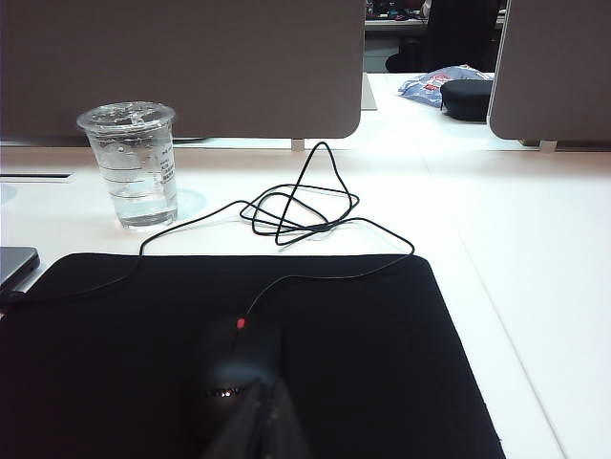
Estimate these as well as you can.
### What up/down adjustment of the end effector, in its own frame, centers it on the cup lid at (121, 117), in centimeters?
5.3 cm down

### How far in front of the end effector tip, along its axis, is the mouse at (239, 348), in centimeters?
13.6 cm

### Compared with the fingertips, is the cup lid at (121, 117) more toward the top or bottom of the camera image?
top

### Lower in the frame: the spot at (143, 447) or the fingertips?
the spot at (143, 447)

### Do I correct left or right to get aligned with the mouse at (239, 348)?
left

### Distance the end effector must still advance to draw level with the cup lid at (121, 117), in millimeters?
366 mm

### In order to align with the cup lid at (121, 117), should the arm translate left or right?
left

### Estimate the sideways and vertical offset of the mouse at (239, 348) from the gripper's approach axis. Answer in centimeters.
4.1 cm left; 13.2 cm down

